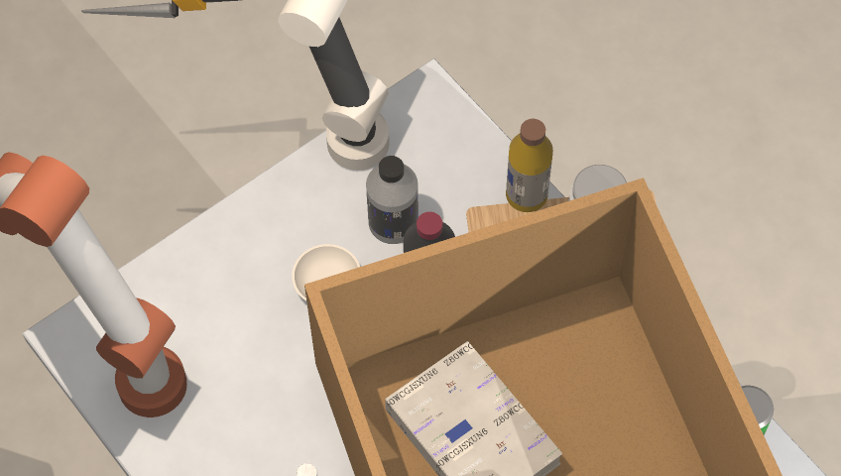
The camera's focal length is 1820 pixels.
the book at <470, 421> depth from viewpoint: 2.11 m.
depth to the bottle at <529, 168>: 2.18 m.
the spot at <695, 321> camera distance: 1.97 m.
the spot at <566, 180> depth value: 3.29 m.
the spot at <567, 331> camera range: 2.20 m.
